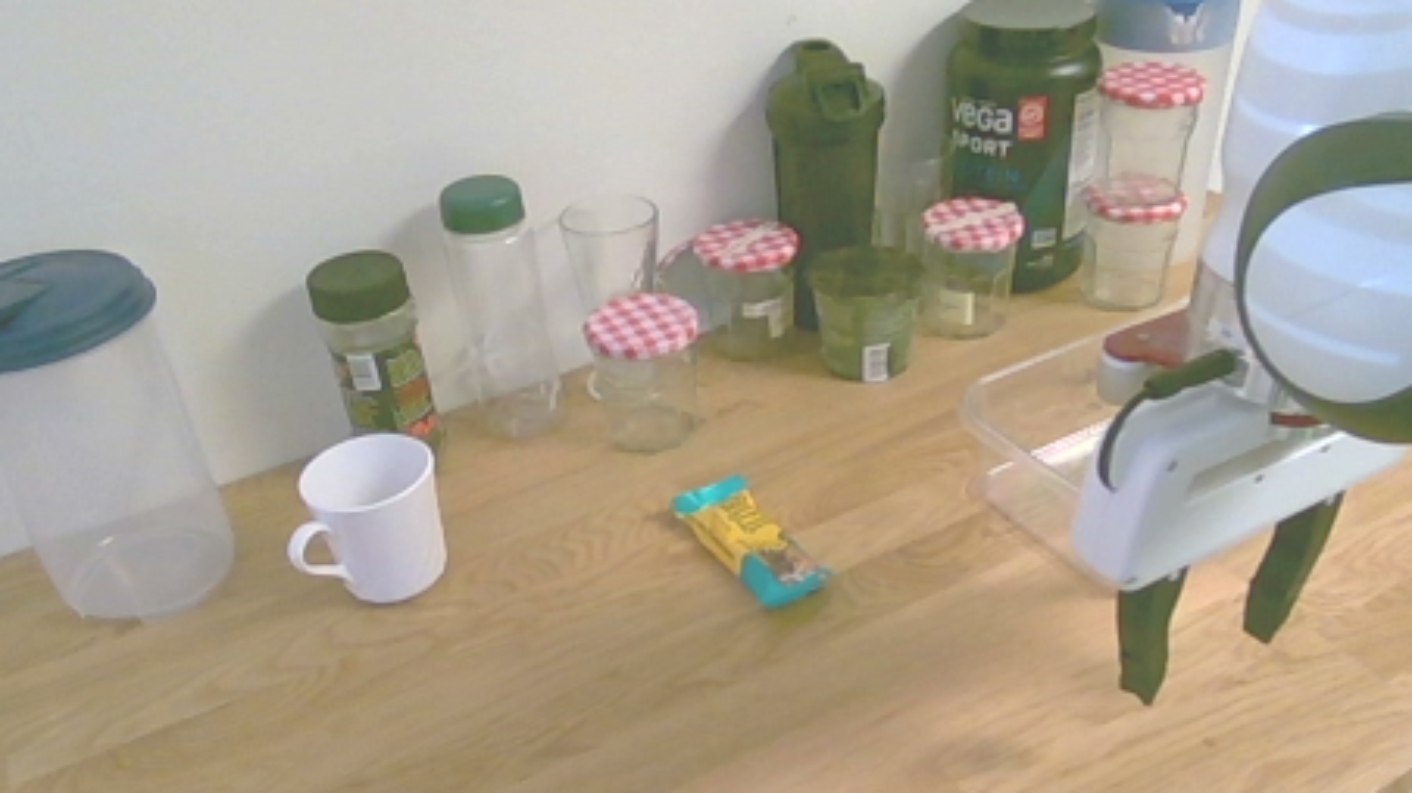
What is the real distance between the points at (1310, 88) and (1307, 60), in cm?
1.0
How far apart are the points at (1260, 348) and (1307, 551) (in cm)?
16.0
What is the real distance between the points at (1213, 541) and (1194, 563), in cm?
1.9
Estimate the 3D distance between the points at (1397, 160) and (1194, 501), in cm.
19.8
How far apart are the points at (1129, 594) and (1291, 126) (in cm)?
22.3
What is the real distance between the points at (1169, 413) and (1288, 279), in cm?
13.2
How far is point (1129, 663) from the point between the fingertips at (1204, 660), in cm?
5.2
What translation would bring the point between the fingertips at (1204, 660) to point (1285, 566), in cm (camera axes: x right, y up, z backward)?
3.6, 4.9, 1.2
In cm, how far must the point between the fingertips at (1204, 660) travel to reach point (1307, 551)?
7.4
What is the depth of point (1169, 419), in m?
0.498
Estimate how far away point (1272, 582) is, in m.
0.626
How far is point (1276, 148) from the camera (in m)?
0.455
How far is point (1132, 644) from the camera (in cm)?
59.3
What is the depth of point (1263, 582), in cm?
63.1
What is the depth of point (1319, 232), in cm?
36.1
